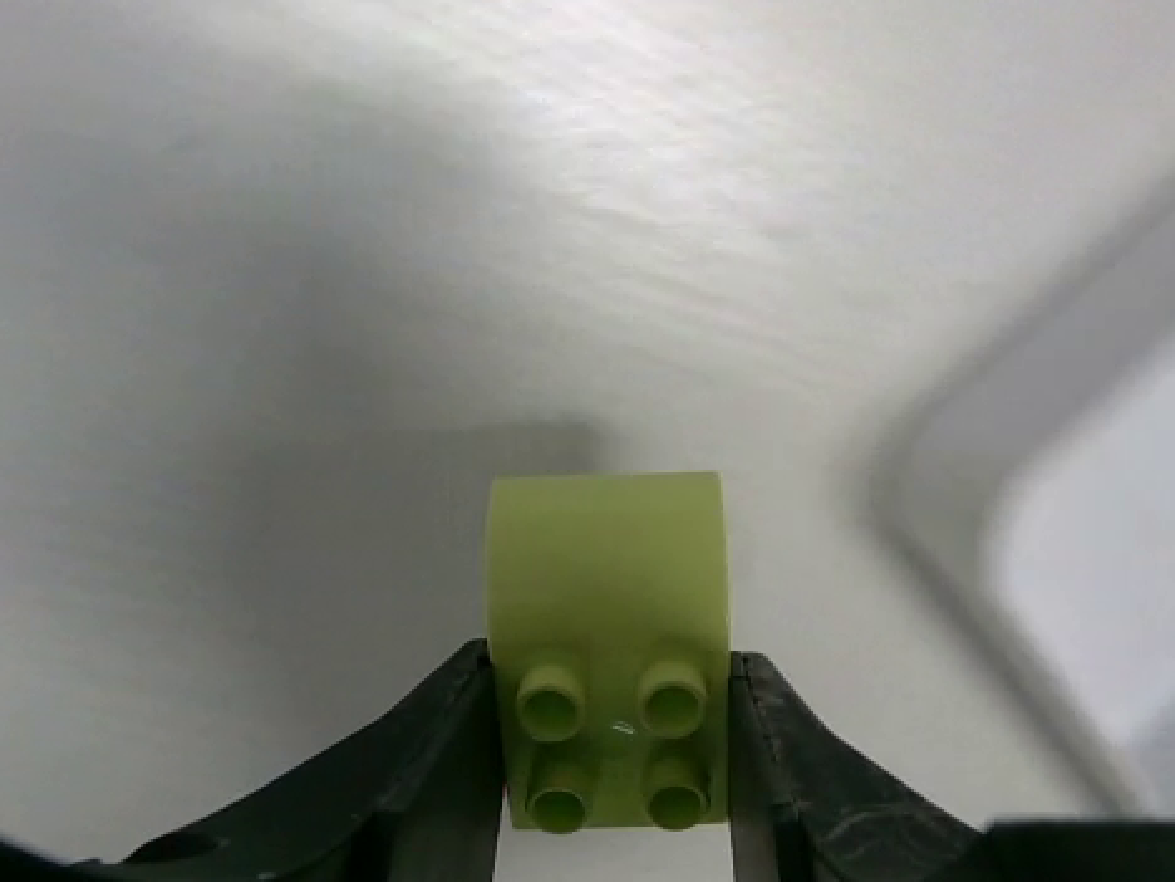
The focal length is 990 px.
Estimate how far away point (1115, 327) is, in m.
0.185
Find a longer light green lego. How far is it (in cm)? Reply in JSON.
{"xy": [608, 564], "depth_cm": 12.8}
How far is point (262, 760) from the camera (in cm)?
17.6
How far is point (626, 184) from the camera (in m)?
0.155
